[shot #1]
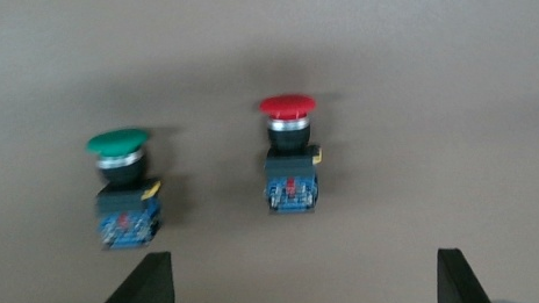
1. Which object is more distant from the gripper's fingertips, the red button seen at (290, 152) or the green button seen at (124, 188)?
the green button
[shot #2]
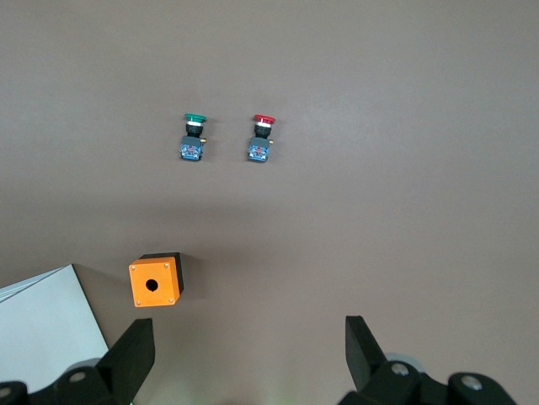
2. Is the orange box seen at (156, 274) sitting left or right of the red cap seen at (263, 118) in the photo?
left
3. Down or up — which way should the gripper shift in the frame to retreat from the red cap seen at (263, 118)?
down
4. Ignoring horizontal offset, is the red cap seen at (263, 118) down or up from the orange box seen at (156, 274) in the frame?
up
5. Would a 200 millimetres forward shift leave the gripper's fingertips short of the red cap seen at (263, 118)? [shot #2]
yes
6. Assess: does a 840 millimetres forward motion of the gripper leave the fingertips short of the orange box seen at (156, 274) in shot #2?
no
